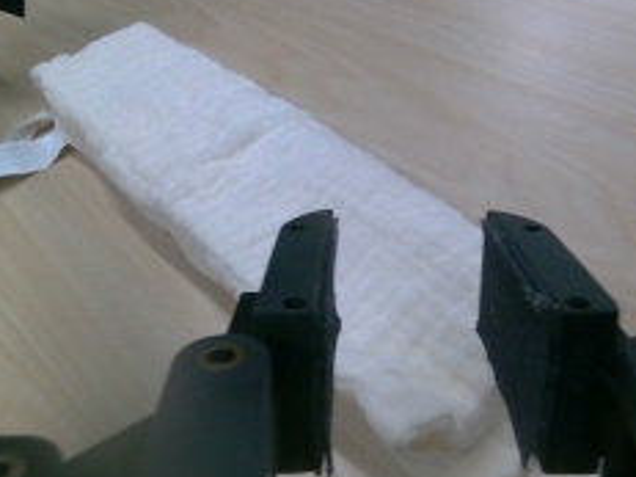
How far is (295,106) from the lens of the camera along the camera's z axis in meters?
0.273

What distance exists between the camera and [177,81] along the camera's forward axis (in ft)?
0.912

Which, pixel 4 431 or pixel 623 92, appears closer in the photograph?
pixel 4 431

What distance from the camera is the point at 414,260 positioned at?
7.20 inches

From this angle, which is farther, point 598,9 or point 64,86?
point 64,86

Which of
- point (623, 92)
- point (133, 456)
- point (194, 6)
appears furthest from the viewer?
point (194, 6)

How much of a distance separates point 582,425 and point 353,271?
0.382ft

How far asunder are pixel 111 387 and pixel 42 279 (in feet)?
0.226

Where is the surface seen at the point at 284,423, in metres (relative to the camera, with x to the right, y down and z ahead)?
(-0.004, 0.023, 0.074)

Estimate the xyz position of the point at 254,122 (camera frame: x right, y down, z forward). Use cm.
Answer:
(-2.5, -4.7, 24.5)

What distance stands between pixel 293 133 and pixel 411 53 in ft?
0.264

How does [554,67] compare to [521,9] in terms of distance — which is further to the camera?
[521,9]

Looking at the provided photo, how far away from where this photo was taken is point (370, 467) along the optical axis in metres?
0.159

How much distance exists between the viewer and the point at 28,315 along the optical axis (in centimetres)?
23.3

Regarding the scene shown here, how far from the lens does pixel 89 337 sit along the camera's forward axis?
217 mm

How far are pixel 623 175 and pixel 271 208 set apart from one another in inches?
4.80

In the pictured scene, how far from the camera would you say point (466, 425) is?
14.9 centimetres

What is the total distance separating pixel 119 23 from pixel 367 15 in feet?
0.562

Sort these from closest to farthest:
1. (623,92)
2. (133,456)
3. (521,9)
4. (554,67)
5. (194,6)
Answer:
(133,456), (623,92), (554,67), (521,9), (194,6)

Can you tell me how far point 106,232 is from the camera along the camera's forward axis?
0.829ft

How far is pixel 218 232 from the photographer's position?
0.694 feet

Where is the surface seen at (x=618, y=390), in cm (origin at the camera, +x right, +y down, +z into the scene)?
(3.4, 1.7, 6.7)

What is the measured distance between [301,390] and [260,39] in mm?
280
